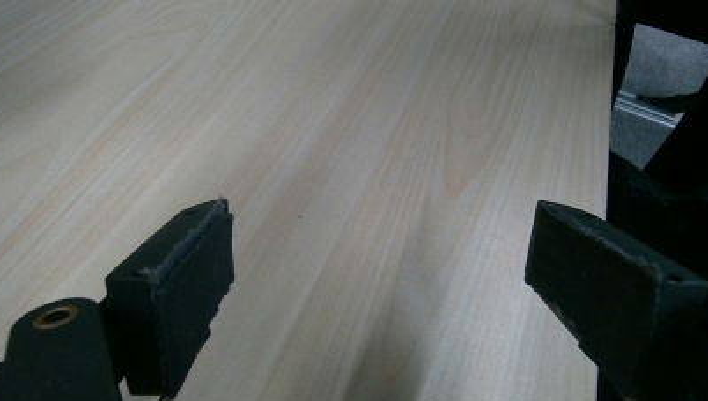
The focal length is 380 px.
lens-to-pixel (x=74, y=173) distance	15.5cm
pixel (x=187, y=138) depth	17.1cm
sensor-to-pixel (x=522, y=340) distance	14.0cm
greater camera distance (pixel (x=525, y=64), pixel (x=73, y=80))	pixel (x=525, y=64)
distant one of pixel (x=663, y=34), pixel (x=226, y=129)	pixel (x=663, y=34)
